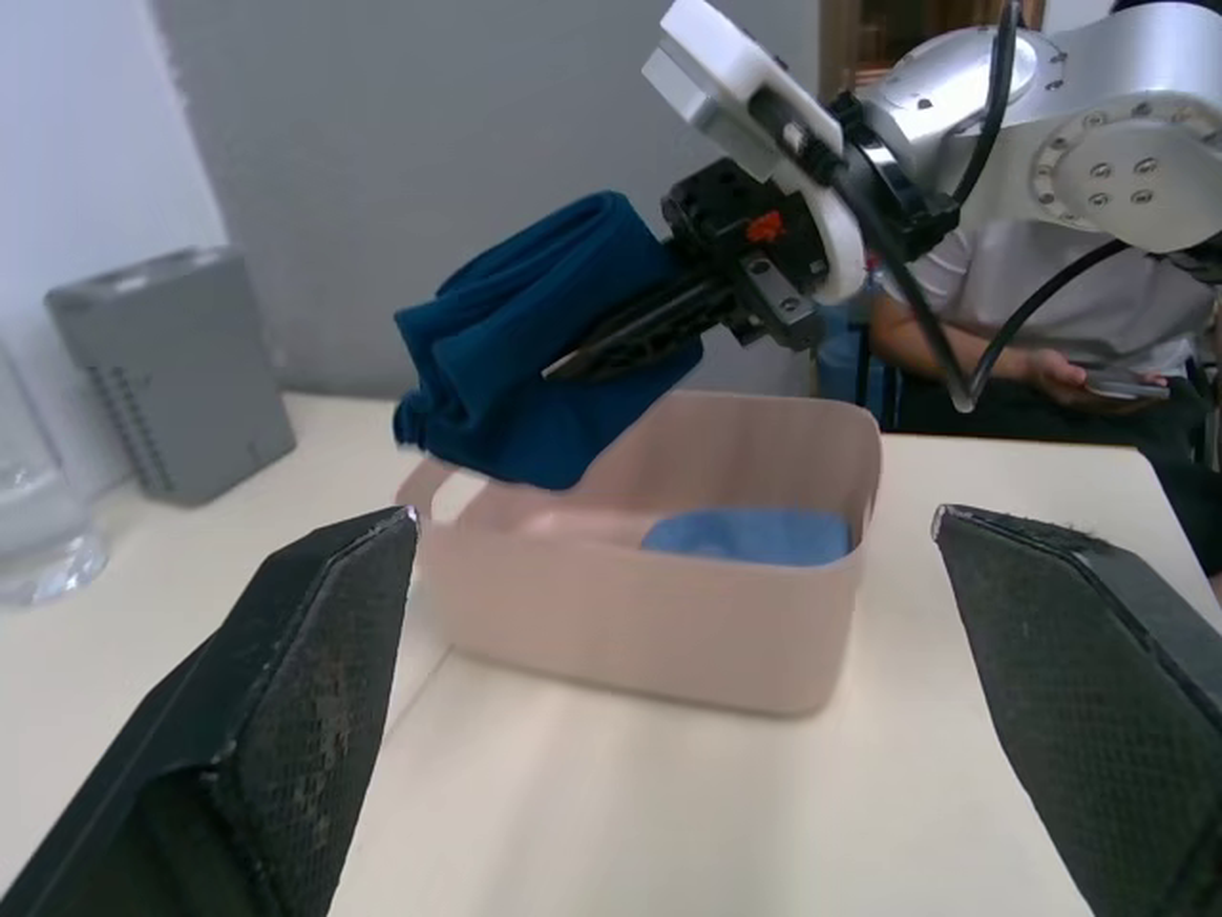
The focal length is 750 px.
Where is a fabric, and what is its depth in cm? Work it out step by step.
Position in the image: (510, 314)
Opposite edges: (418, 446), (674, 266)
Apparent span = sqrt((674 - 418)**2 + (446 - 266)**2) = 313 px
True span ~ 10.5 cm
Depth = focal length * true span / apparent span = 750 * 10.5 / 313 = 25.2 cm
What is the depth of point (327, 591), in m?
0.072
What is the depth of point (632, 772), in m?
0.340
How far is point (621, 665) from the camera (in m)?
0.362
